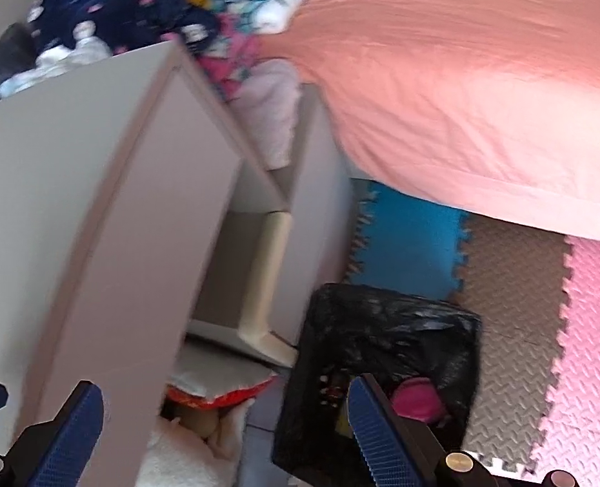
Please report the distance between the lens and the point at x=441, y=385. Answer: 659 mm from the camera.
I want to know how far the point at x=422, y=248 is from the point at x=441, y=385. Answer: Best guess: 391 mm.
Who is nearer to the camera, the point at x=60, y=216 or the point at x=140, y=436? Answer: The point at x=60, y=216, it seems.
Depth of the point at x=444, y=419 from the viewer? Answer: About 680 mm.
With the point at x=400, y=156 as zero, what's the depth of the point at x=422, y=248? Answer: I'd say 169 mm.
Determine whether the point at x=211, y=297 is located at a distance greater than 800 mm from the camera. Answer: no
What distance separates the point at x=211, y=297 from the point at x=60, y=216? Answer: Somewhere around 331 mm.
